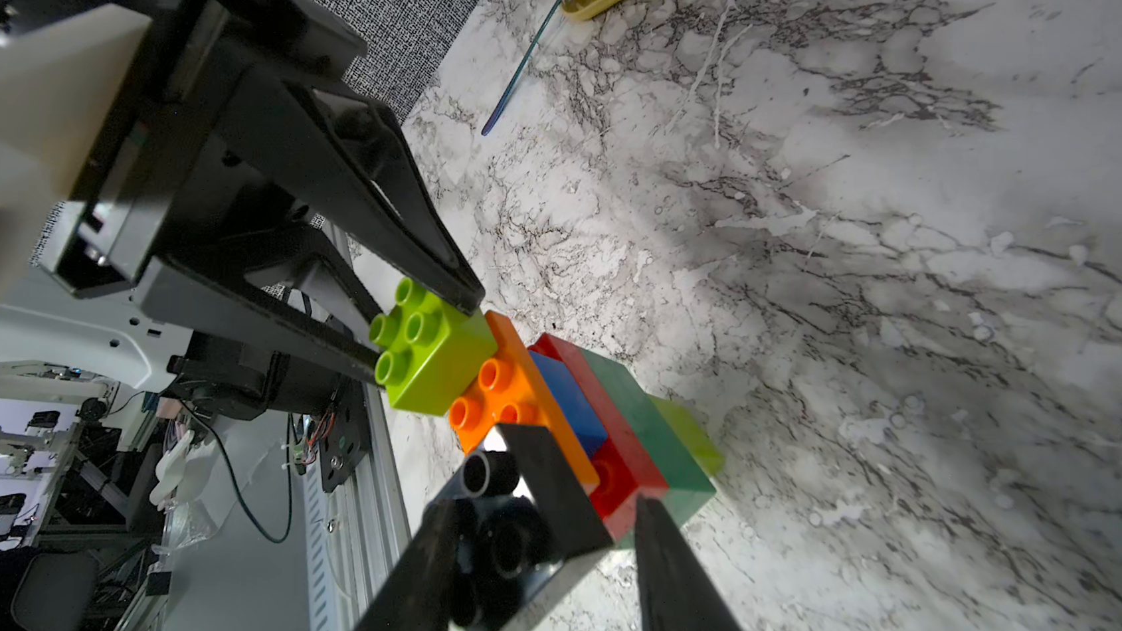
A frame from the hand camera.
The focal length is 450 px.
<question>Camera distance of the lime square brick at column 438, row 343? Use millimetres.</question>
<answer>132 millimetres</answer>
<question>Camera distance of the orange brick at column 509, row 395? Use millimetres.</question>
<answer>135 millimetres</answer>
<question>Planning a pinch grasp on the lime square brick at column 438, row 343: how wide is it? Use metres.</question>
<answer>0.037 metres</answer>
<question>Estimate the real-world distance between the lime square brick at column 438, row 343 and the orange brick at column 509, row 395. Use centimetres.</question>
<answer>2.6 centimetres</answer>
